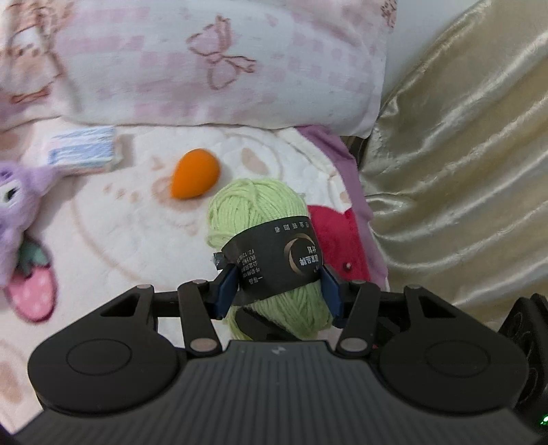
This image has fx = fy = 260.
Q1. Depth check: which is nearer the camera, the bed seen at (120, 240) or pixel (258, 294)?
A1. Pixel (258, 294).

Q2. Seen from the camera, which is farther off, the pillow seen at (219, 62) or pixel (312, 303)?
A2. The pillow seen at (219, 62).

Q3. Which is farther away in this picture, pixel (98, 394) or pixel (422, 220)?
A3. Pixel (422, 220).

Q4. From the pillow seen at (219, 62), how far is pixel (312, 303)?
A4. 23 centimetres.

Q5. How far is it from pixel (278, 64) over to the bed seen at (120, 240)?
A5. 23 centimetres.

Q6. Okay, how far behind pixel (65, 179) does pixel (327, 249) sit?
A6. 10 centimetres.

